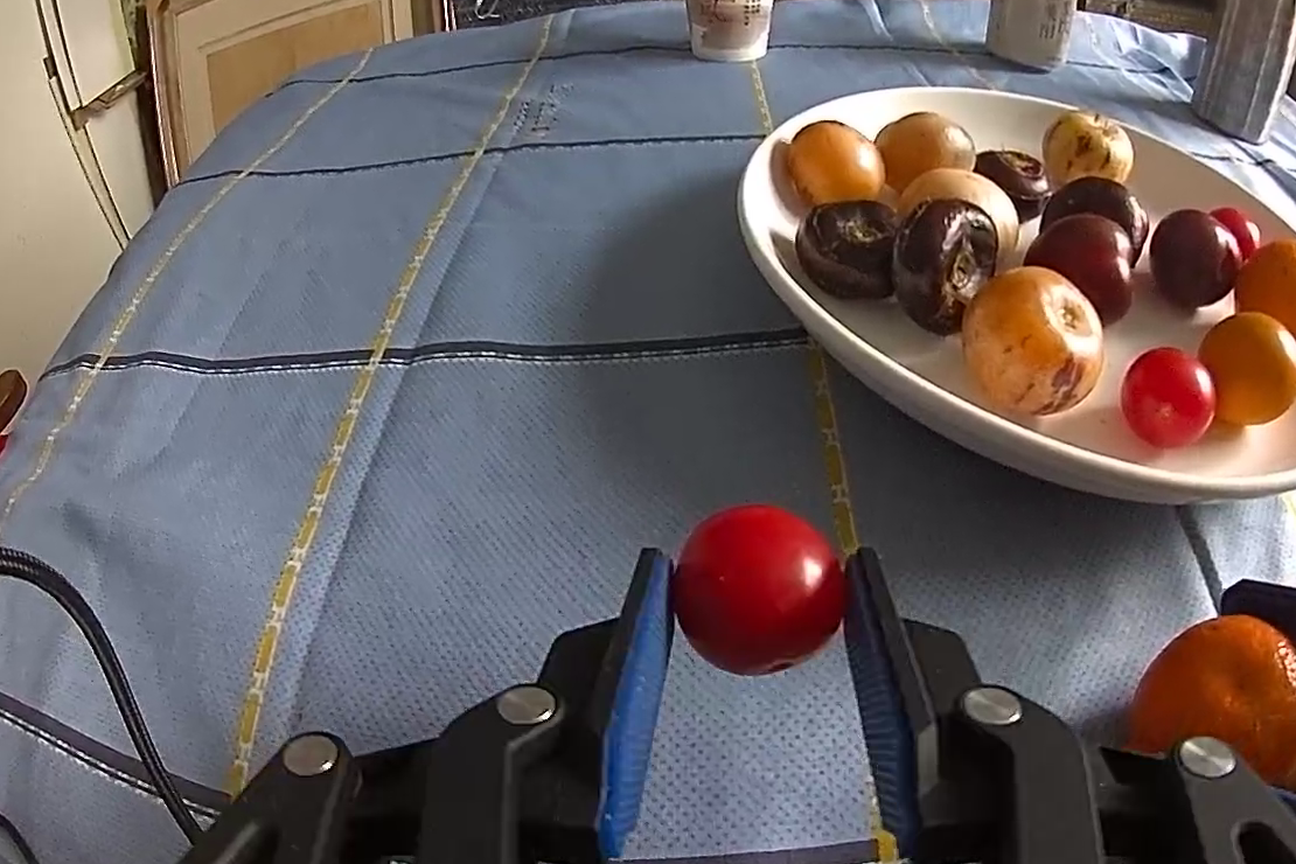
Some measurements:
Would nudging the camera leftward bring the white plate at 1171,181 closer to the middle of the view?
no

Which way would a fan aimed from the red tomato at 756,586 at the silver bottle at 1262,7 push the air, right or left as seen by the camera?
right

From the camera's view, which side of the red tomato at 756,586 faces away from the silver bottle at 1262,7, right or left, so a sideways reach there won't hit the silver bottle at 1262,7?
left

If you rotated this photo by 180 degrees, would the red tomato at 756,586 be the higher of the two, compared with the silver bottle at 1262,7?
yes

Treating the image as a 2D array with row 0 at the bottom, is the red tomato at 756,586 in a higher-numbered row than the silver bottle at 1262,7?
no

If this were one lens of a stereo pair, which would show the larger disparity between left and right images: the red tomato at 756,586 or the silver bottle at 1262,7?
the red tomato

